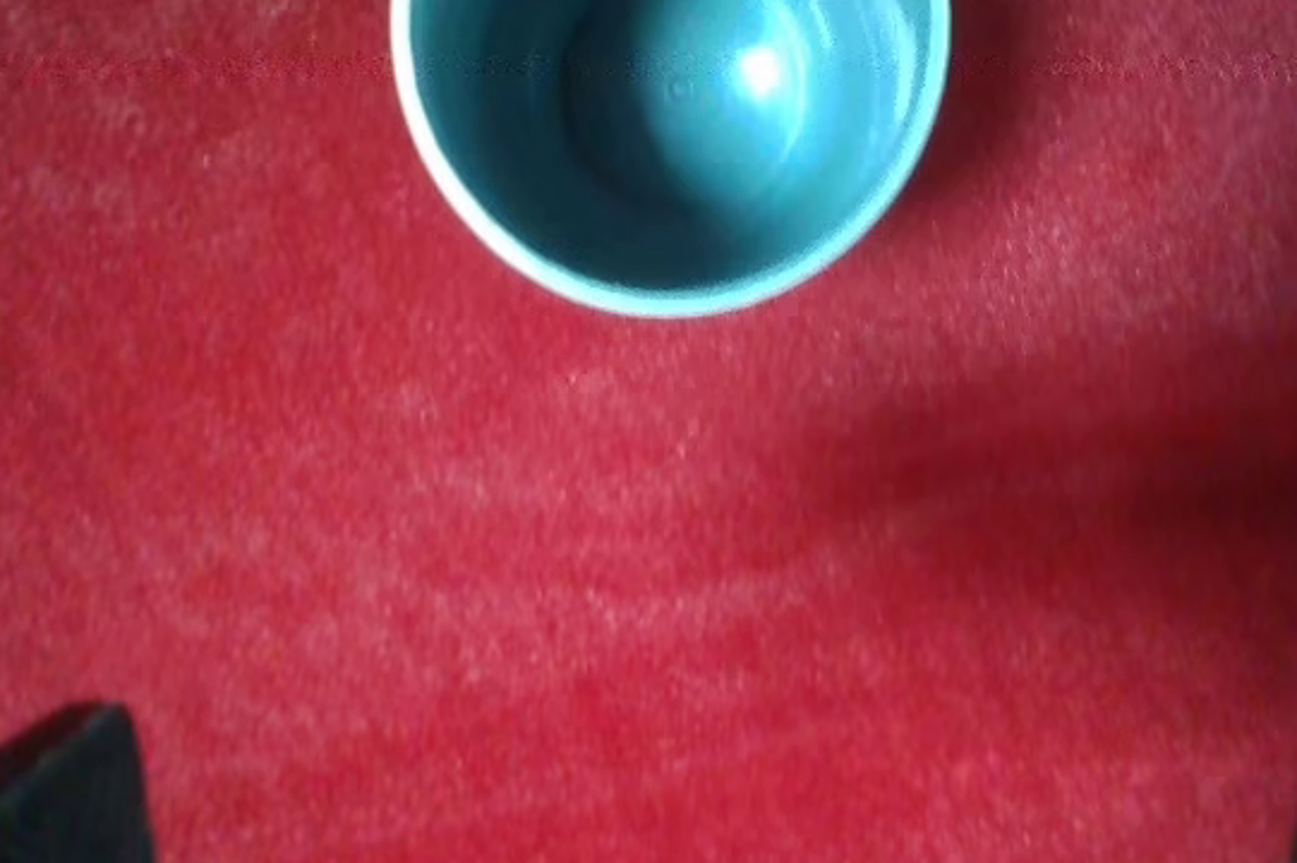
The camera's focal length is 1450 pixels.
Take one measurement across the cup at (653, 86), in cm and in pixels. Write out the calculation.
True size ~ 7.1 cm
Edges: (399, 86), (940, 86)
Size in pixels = 940 - 399 = 541 px
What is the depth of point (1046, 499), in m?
0.31
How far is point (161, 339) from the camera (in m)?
0.31
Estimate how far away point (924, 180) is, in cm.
29.8
